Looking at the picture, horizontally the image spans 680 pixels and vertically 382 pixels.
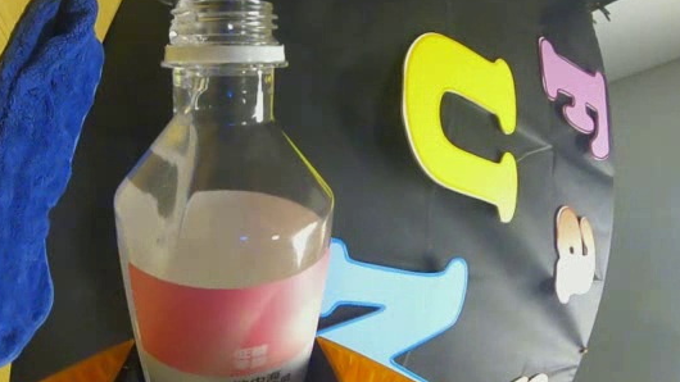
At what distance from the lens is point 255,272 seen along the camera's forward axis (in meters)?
0.085

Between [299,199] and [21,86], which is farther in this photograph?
[21,86]

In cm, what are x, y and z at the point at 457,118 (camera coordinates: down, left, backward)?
(-14.1, -21.8, -71.8)

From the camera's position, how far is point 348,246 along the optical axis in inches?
22.71

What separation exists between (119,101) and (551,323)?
1.018 meters

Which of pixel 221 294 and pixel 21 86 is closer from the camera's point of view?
pixel 221 294

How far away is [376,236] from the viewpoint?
605mm

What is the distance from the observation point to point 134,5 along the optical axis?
1.566 feet

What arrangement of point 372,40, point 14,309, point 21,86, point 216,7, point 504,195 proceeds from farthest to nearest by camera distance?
point 504,195 → point 372,40 → point 14,309 → point 21,86 → point 216,7

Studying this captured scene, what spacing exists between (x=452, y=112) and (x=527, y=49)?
0.295m

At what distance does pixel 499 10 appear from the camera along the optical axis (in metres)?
0.736

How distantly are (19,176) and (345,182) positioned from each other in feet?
1.429

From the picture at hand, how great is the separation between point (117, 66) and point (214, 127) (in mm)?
499

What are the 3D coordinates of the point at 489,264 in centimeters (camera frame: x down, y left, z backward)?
(15.4, -28.6, -72.9)

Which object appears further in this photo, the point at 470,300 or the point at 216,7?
the point at 470,300

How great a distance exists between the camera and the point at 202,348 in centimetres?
8.8

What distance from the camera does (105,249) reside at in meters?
0.432

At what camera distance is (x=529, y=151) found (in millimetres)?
828

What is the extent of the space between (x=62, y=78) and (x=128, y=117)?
218 millimetres

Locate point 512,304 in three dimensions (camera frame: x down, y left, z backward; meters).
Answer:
(0.255, -0.364, -0.762)

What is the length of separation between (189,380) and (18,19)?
0.952ft

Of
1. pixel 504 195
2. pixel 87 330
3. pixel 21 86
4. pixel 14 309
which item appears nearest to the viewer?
pixel 21 86

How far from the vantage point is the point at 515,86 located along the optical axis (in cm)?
79.5
